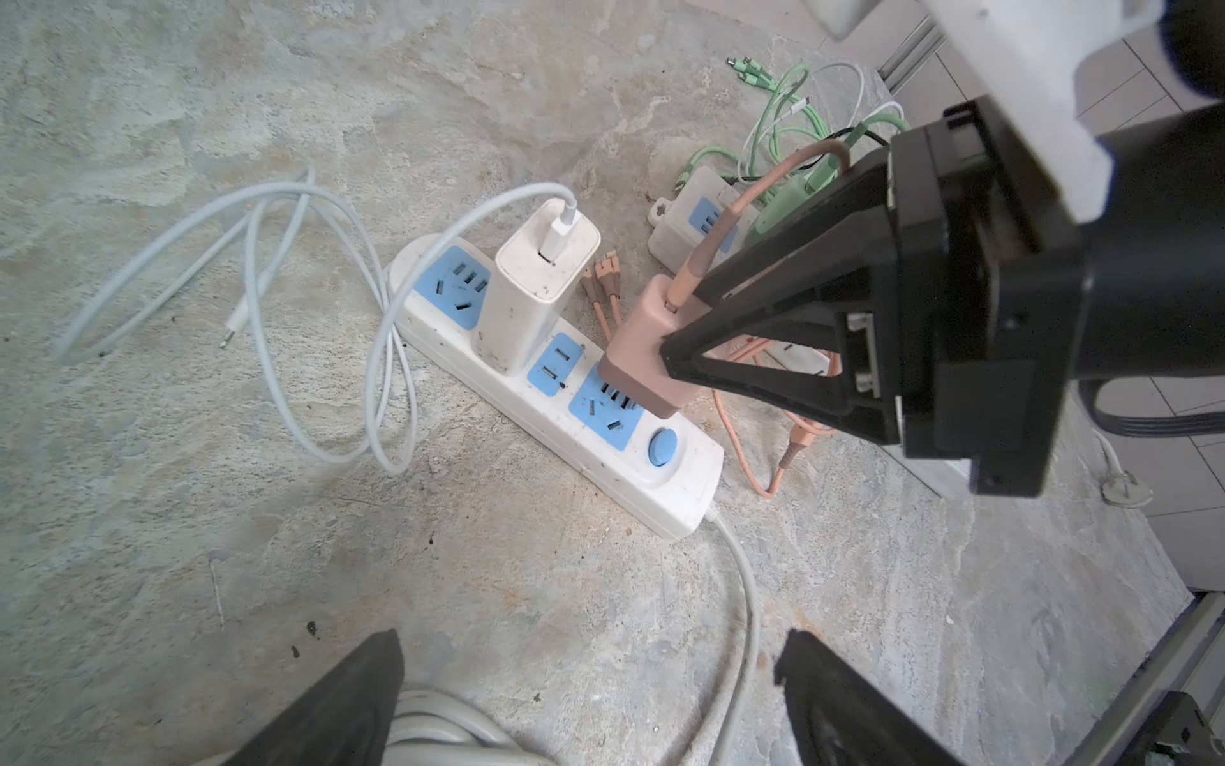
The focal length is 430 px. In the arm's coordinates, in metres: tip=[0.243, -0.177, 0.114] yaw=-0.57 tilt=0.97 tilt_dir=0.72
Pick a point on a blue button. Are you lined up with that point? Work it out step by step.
Blue button: at (662, 445)
Going straight down, the gripper lands at: (494, 643)
Gap right in the picture ≈ 0.071 m
Gap up in the picture ≈ 0.082 m
Picture right, in the arm's axes = (cos(yaw), sin(yaw)) = (cos(-0.57), sin(-0.57)) = (0.842, -0.540)
Picture up, in the arm's axes = (-sin(yaw), cos(yaw)) = (0.540, 0.842)
Move = gap right × picture right + gap up × picture up = 0.071 × (0.842, -0.540) + 0.082 × (0.540, 0.842) = (0.104, 0.031) m
Goal = tip + move = (0.243, -0.177) + (0.104, 0.031) = (0.347, -0.146) m
Distance to move = √(0.104² + 0.031²) = 0.109 m
Lined up (within 0.02 m)? 0.109 ≥ 0.02, so no
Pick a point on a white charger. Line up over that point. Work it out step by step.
White charger: at (530, 292)
Going straight down, the gripper lands at: (494, 643)
Gap right in the picture ≈ -0.014 m (measured in the arm's xy plane; from this camera angle, the point appears right of the landing spot)
Gap up in the picture ≈ 0.105 m
Picture right, in the arm's axes = (cos(yaw), sin(yaw)) = (cos(-0.57), sin(-0.57)) = (0.842, -0.540)
Picture up, in the arm's axes = (-sin(yaw), cos(yaw)) = (0.540, 0.842)
Move = gap right × picture right + gap up × picture up = -0.014 × (0.842, -0.540) + 0.105 × (0.540, 0.842) = (0.045, 0.096) m
Goal = tip + move = (0.243, -0.177) + (0.045, 0.096) = (0.288, -0.081) m
Distance to move = √(0.045² + 0.096²) = 0.106 m
Lined up before moving (within 0.02 m)? 0.106 ≥ 0.02, so no
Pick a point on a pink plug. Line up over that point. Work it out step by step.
Pink plug: at (640, 352)
Going straight down, the gripper lands at: (494, 643)
Gap right in the picture ≈ 0.036 m
Gap up in the picture ≈ 0.101 m
Picture right, in the arm's axes = (cos(yaw), sin(yaw)) = (cos(-0.57), sin(-0.57)) = (0.842, -0.540)
Picture up, in the arm's axes = (-sin(yaw), cos(yaw)) = (0.540, 0.842)
Move = gap right × picture right + gap up × picture up = 0.036 × (0.842, -0.540) + 0.101 × (0.540, 0.842) = (0.085, 0.066) m
Goal = tip + move = (0.243, -0.177) + (0.085, 0.066) = (0.328, -0.111) m
Distance to move = √(0.085² + 0.066²) = 0.108 m
Lined up before moving (within 0.02 m)? 0.108 ≥ 0.02, so no
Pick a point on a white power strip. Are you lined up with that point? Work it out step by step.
White power strip: at (668, 490)
Going straight down, the gripper lands at: (494, 643)
Gap right in the picture ≈ 0.074 m
Gap up in the picture ≈ 0.062 m
Picture right, in the arm's axes = (cos(yaw), sin(yaw)) = (cos(-0.57), sin(-0.57)) = (0.842, -0.540)
Picture up, in the arm's axes = (-sin(yaw), cos(yaw)) = (0.540, 0.842)
Move = gap right × picture right + gap up × picture up = 0.074 × (0.842, -0.540) + 0.062 × (0.540, 0.842) = (0.096, 0.012) m
Goal = tip + move = (0.243, -0.177) + (0.096, 0.012) = (0.339, -0.165) m
Distance to move = √(0.096² + 0.012²) = 0.097 m
Lined up (within 0.02 m)? 0.097 ≥ 0.02, so no
